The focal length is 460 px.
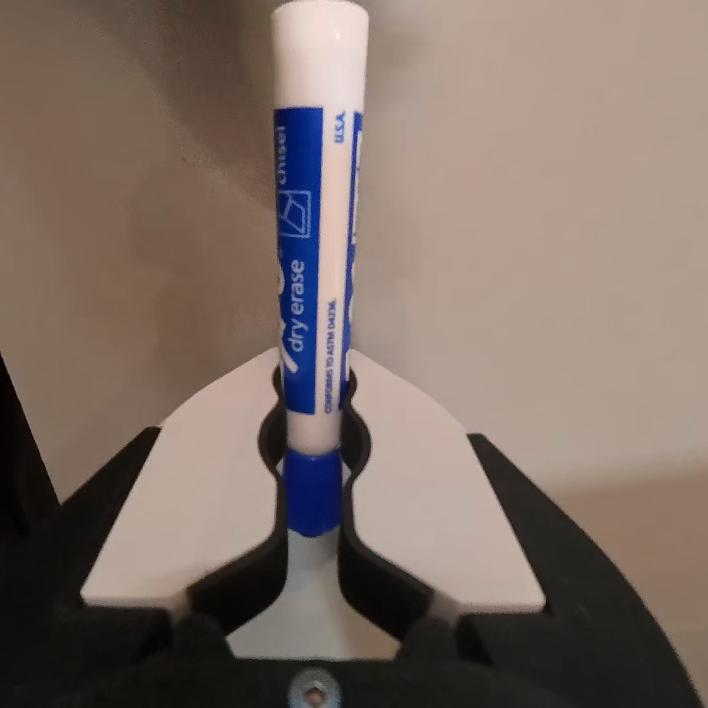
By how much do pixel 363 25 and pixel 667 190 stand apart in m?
0.12

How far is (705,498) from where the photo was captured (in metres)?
0.18

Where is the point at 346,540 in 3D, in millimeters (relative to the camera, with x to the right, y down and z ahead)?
(-2, 30, 72)

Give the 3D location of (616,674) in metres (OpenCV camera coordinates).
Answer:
(0.032, 0.040, 0.057)

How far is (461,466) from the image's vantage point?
0.292ft

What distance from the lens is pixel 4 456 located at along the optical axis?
195 mm

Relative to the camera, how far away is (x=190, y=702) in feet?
0.15

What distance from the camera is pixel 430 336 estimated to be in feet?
0.54

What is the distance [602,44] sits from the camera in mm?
155

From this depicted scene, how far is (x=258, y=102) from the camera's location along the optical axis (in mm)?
152

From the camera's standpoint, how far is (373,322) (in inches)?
6.46

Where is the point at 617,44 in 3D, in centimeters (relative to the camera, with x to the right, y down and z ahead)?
(8.0, -9.4, 15.5)

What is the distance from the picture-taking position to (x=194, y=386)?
16.4 centimetres
